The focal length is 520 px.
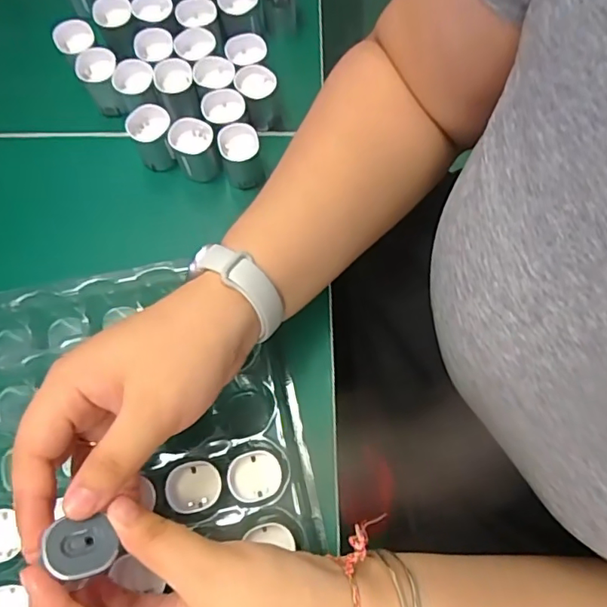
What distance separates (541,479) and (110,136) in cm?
38.9

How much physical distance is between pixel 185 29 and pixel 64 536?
356 mm

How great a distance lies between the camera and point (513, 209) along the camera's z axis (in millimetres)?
226

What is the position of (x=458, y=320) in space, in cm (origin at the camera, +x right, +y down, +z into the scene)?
(7.9, 0.9, 25.7)

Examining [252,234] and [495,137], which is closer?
[495,137]

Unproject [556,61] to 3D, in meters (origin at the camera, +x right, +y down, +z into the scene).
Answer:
(0.093, -0.088, 0.190)

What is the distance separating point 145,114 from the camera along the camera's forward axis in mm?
394

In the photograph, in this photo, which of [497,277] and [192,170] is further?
[192,170]

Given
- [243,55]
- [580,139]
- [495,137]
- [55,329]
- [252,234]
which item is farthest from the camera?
[243,55]

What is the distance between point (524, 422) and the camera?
24.4 centimetres

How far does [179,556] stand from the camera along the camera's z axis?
0.742ft

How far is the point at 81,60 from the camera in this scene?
41.1 centimetres

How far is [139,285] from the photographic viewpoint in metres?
0.38

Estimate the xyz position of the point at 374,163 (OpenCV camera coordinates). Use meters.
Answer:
(0.043, -0.082, 0.311)

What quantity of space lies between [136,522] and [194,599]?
43 millimetres

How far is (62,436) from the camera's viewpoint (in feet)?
0.78

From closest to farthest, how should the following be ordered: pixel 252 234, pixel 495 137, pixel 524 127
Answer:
pixel 524 127 → pixel 495 137 → pixel 252 234

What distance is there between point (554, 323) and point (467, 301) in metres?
0.05

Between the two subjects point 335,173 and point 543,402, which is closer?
point 543,402

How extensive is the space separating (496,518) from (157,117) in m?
0.40

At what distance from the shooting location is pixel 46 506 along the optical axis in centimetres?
22.9

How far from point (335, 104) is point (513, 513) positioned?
334mm

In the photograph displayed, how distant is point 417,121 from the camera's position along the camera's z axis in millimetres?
324
